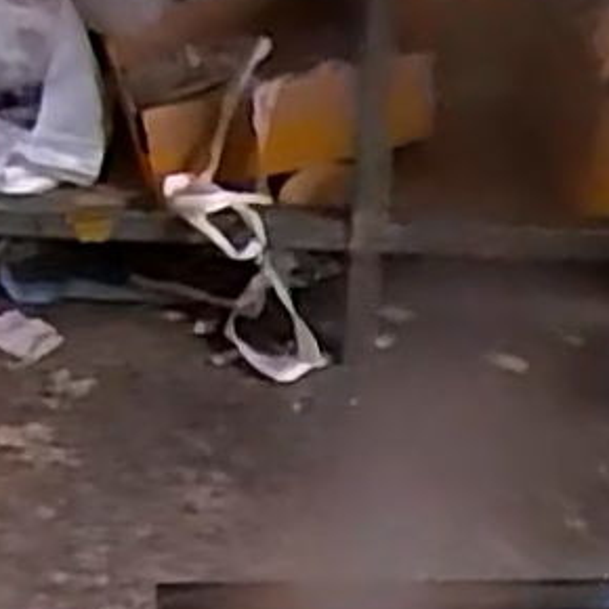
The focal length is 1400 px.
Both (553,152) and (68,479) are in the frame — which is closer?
(68,479)

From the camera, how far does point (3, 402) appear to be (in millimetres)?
1477

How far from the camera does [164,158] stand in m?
1.543

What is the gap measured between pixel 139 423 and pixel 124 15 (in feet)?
1.631

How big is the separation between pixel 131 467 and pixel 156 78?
500mm

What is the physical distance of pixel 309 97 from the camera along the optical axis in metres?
1.562

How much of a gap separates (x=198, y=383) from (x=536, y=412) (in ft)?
1.291

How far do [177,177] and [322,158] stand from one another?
0.582ft

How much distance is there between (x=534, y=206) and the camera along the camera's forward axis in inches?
63.56

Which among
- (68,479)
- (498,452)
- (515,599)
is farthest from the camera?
(498,452)

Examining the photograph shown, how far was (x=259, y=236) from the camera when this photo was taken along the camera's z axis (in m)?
1.473

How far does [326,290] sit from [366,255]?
0.858 ft

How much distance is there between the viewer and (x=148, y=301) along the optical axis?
1.658m

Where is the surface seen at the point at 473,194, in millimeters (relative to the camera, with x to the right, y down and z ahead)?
(190, -123, 1612)

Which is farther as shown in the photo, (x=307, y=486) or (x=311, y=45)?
(x=311, y=45)

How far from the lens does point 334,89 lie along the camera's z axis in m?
1.565

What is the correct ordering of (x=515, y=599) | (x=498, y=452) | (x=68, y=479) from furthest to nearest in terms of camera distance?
(x=498, y=452) → (x=68, y=479) → (x=515, y=599)

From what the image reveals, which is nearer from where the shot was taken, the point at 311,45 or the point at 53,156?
the point at 53,156

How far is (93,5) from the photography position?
1.636 m

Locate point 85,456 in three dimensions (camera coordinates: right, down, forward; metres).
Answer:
(-0.229, 0.158, 1.444)

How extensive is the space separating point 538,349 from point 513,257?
0.201m

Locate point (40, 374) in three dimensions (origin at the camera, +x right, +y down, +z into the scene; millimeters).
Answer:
(-288, 76, 1520)

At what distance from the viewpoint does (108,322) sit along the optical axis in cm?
163.0
